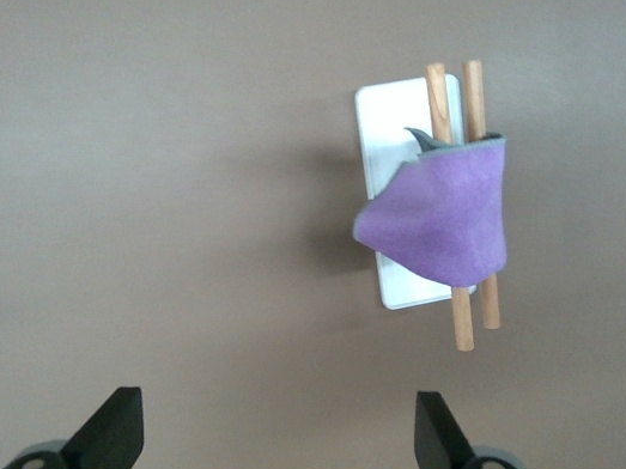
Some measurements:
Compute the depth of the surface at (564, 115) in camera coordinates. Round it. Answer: 20 inches
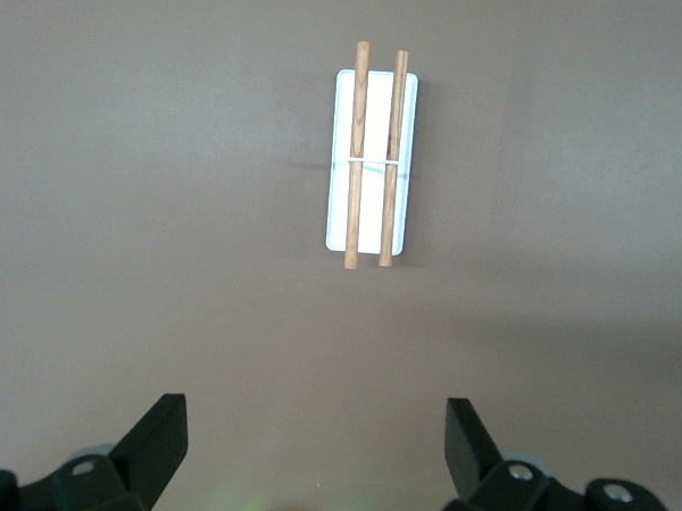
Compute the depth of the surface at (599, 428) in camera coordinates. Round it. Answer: 25 inches
